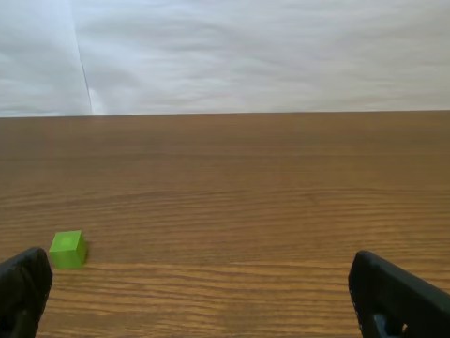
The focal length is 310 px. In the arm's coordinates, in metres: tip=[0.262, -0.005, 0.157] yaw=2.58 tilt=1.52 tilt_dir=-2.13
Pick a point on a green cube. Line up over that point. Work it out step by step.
Green cube: pixel (69, 245)
Where the gripper would land: below the picture
Error right in the picture ≈ -0.133 m
Error up in the picture ≈ 0.147 m
Picture right, in the arm's axes = (cos(yaw), sin(yaw)) = (cos(2.58), sin(2.58)) = (-0.846, 0.533)
Picture up, in the arm's axes = (-sin(yaw), cos(yaw)) = (-0.533, -0.846)
Move = error right * picture right + error up * picture up = -0.133 * (-0.846, 0.533) + 0.147 * (-0.533, -0.846) = (0.034, -0.195) m
New position = tip + move = (0.262, -0.005) + (0.034, -0.195) = (0.296, -0.200) m
Distance to move = sqrt(0.034^2 + (-0.195)^2) = 0.198 m
Lined up before moving (within 0.02 m)? 0.198 >= 0.02, so no
